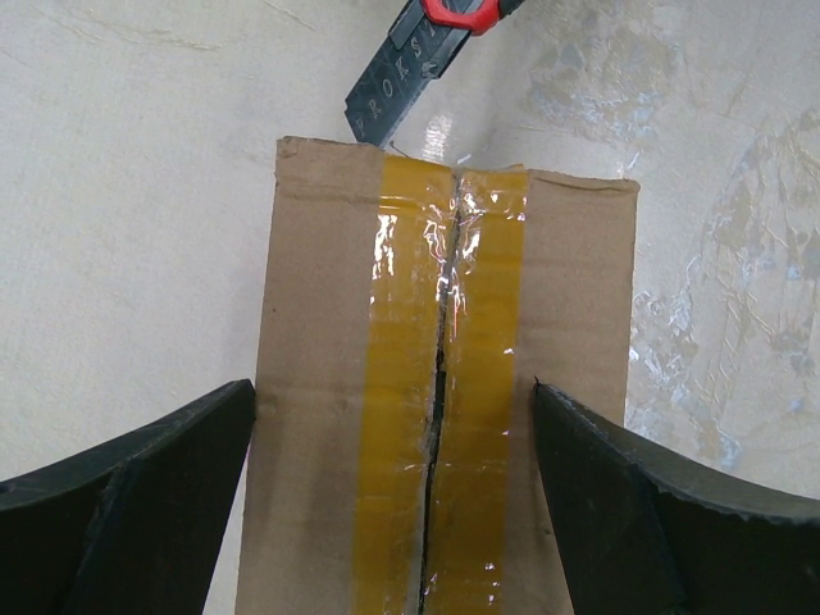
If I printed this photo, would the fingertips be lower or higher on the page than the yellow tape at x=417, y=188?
lower
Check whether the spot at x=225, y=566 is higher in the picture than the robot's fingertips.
no
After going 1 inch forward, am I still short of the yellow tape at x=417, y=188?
yes
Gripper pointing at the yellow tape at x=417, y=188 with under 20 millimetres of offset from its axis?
no
